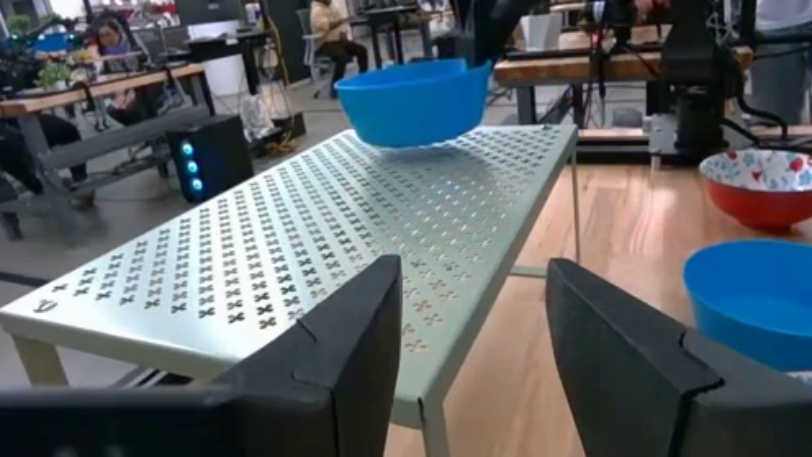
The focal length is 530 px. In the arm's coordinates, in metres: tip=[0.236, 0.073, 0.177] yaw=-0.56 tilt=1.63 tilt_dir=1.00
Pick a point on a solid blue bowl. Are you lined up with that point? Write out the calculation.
Solid blue bowl: at (794, 303)
Where the gripper would land if lowered vertically: below the image
Error right in the image ~ 0.238 m
Error up in the image ~ 0.253 m
Image right, in the arm's axes = (cos(yaw), sin(yaw)) = (cos(-0.56), sin(-0.56)) = (0.847, -0.531)
Image up, in the arm's axes = (-sin(yaw), cos(yaw)) = (0.531, 0.847)
Move = error right * image right + error up * image up = 0.238 * (0.847, -0.531) + 0.253 * (0.531, 0.847) = (0.336, 0.088) m
Goal = tip + move = (0.236, 0.073) + (0.336, 0.088) = (0.572, 0.161) m
Length of the move = sqrt(0.336**2 + 0.088**2) = 0.347 m
Lined up (within 0.02 m)? 0.347 >= 0.02, so no
